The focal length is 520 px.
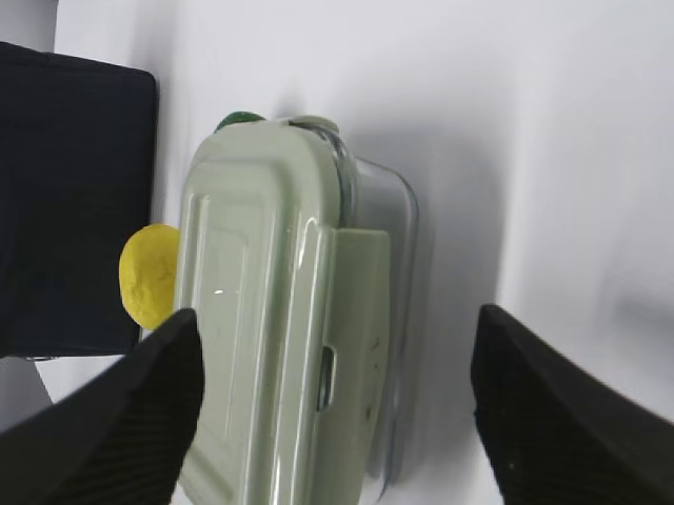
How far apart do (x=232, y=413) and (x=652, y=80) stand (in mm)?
149

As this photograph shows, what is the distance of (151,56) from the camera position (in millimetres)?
431

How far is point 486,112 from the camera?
16.0 centimetres

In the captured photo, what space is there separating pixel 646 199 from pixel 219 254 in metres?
0.128

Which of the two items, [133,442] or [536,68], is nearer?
[133,442]

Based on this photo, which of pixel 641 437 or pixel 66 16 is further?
pixel 66 16

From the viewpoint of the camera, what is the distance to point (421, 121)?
18.3 centimetres

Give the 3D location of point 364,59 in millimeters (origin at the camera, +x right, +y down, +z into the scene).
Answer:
(10, -70, 209)

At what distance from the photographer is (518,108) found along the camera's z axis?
0.150m

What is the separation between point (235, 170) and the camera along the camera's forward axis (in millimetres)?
171

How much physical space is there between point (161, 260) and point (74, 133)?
0.445 feet

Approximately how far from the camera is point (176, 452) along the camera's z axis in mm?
103

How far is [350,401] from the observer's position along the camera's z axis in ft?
0.494

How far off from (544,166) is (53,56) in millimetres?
371

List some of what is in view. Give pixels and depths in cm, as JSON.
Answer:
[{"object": "lunch box", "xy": [274, 317], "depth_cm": 15.0}]

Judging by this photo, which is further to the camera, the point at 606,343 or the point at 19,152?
the point at 19,152

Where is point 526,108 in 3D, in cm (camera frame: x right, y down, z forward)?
(5.3, -3.6, 14.9)

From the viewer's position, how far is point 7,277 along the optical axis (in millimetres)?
360
